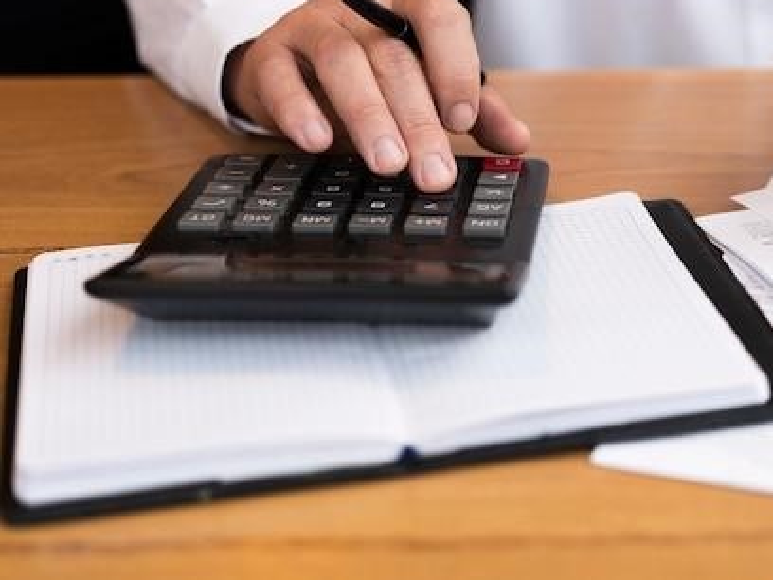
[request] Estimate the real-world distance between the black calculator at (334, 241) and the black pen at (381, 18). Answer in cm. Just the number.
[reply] 14.3
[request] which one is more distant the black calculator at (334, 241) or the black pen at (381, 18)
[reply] black pen
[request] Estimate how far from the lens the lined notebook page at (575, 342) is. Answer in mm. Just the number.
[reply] 626
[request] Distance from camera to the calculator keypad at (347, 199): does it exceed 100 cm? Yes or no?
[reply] no
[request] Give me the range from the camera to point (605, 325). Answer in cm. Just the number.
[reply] 63.8
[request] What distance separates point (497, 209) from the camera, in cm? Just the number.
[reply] 69.4
